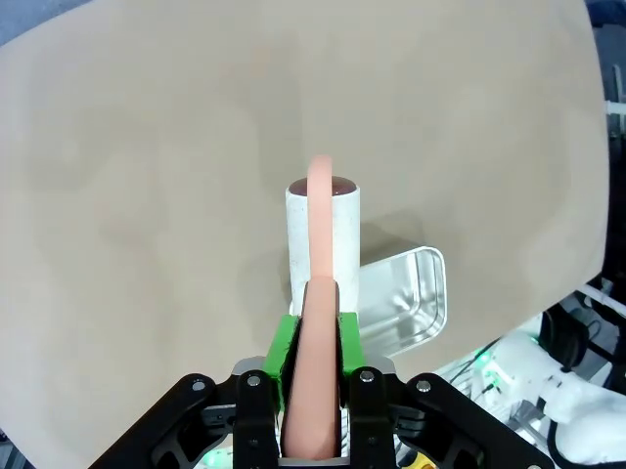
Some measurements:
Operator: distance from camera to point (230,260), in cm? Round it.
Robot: 38
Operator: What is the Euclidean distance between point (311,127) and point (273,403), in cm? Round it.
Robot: 31
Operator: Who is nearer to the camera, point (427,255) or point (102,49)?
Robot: point (102,49)
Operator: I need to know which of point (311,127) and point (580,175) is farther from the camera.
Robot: point (580,175)
